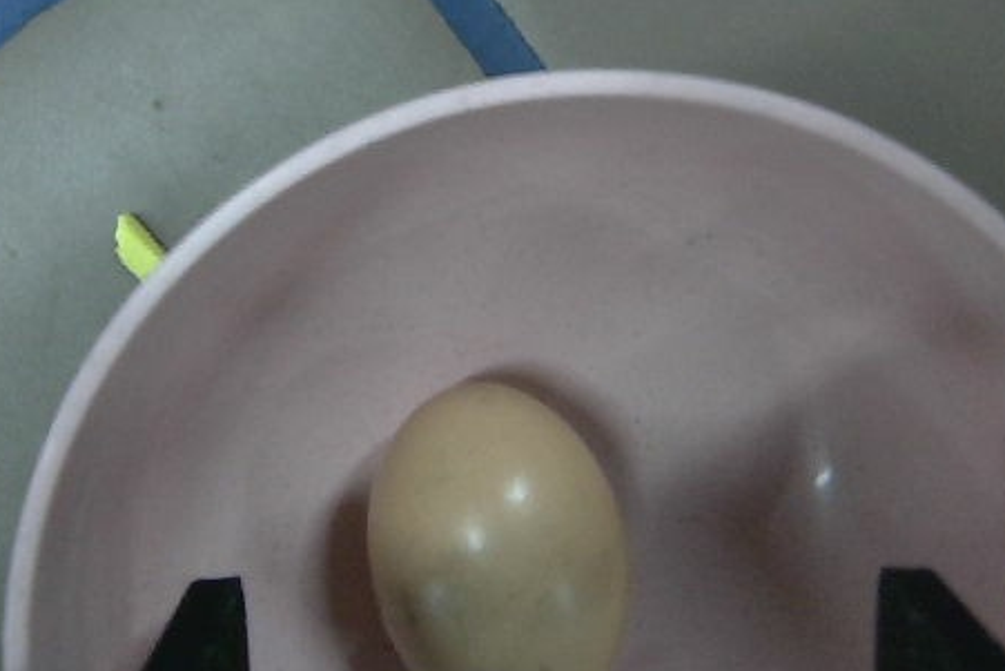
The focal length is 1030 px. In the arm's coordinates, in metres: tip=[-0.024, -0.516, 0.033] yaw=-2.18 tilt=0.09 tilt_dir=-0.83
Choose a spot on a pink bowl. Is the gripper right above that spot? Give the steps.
Pink bowl: pixel (758, 248)
Going straight down, the gripper lands at: (553, 596)
Error right in the picture ≈ 0.033 m
Error up in the picture ≈ 0.055 m
Picture right, in the arm's axes = (cos(yaw), sin(yaw)) = (cos(-2.18), sin(-2.18)) = (-0.572, -0.820)
Picture up, in the arm's axes = (-sin(yaw), cos(yaw)) = (0.820, -0.572)
Move = error right × picture right + error up × picture up = 0.033 × (-0.572, -0.820) + 0.055 × (0.820, -0.572) = (0.026, -0.059) m
Goal = tip + move = (-0.024, -0.516) + (0.026, -0.059) = (0.002, -0.575) m
Length of the move = √(0.026² + (-0.059)²) = 0.064 m
Lined up (within 0.02 m)? 0.064 ≥ 0.02, so no
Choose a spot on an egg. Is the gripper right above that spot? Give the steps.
Egg: pixel (495, 582)
Going straight down, the gripper lands at: (553, 596)
Error right in the picture ≈ -0.009 m
Error up in the picture ≈ 0.003 m
Picture right, in the arm's axes = (cos(yaw), sin(yaw)) = (cos(-2.18), sin(-2.18)) = (-0.572, -0.820)
Picture up, in the arm's axes = (-sin(yaw), cos(yaw)) = (0.820, -0.572)
Move = error right × picture right + error up × picture up = -0.009 × (-0.572, -0.820) + 0.003 × (0.820, -0.572) = (0.008, 0.006) m
Goal = tip + move = (-0.024, -0.516) + (0.008, 0.006) = (-0.016, -0.510) m
Length of the move = √(0.008² + 0.006²) = 0.010 m
Lined up (within 0.02 m)? 0.010 < 0.02, so yes
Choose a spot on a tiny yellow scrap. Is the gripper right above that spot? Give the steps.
Tiny yellow scrap: pixel (143, 244)
Going straight down, the gripper lands at: (553, 596)
Error right in the picture ≈ -0.073 m
Error up in the picture ≈ 0.056 m
Picture right, in the arm's axes = (cos(yaw), sin(yaw)) = (cos(-2.18), sin(-2.18)) = (-0.572, -0.820)
Picture up, in the arm's axes = (-sin(yaw), cos(yaw)) = (0.820, -0.572)
Move = error right × picture right + error up × picture up = -0.073 × (-0.572, -0.820) + 0.056 × (0.820, -0.572) = (0.088, 0.028) m
Goal = tip + move = (-0.024, -0.516) + (0.088, 0.028) = (0.064, -0.488) m
Length of the move = √(0.088² + 0.028²) = 0.092 m
Lined up (within 0.02 m)? 0.092 ≥ 0.02, so no
